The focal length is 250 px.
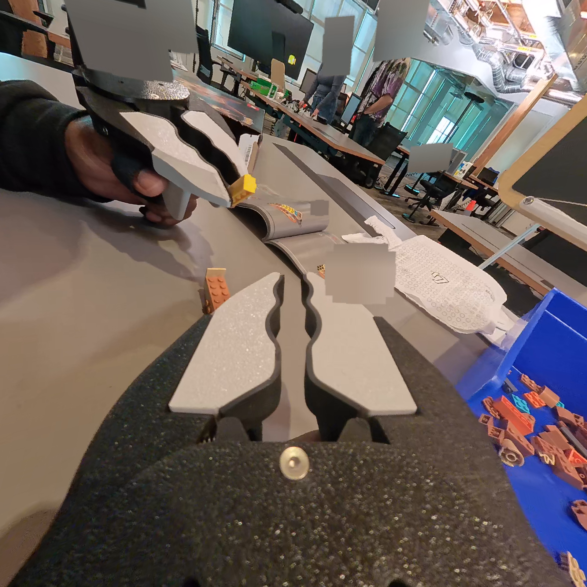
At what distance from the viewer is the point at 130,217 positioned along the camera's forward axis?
10.52 inches

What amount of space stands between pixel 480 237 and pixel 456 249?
0.13 meters

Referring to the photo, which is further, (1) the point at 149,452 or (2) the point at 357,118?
(2) the point at 357,118

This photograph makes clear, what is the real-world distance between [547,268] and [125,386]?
220.7cm

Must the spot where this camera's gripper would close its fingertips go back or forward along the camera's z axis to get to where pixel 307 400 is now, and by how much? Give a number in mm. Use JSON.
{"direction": "back", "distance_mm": 67}

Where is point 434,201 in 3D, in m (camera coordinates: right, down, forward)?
(2.791, -1.828, 4.883)

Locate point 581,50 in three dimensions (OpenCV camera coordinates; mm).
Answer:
(4259, -3586, 3636)

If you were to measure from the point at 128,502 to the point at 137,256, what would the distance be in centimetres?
23.2

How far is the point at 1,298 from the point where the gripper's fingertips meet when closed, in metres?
0.19

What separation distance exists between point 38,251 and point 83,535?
0.24 meters

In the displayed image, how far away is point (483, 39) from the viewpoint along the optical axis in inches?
185.15

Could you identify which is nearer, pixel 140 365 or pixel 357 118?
pixel 140 365

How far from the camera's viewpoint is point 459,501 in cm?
4.5

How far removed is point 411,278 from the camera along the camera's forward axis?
0.37 meters

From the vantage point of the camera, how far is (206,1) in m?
4.10

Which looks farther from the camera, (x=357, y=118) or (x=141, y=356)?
(x=357, y=118)

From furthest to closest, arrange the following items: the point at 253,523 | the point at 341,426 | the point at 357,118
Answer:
the point at 357,118, the point at 341,426, the point at 253,523

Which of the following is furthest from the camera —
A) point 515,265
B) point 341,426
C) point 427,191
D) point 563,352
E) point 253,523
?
point 427,191

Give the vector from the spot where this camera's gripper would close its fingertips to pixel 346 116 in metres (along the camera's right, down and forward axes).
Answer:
(0.670, -2.218, 2.964)

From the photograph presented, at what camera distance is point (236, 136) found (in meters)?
0.46

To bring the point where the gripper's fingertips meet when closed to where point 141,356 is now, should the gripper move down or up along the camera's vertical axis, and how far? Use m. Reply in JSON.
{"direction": "down", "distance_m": 0.053}

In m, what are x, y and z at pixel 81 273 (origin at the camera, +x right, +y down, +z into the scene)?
(-0.169, -0.016, 0.196)

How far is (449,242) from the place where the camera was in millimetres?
1592

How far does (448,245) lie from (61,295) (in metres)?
1.88

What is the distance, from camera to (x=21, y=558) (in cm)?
9.7

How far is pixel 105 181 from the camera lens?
8.72 inches

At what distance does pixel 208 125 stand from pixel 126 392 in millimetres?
205
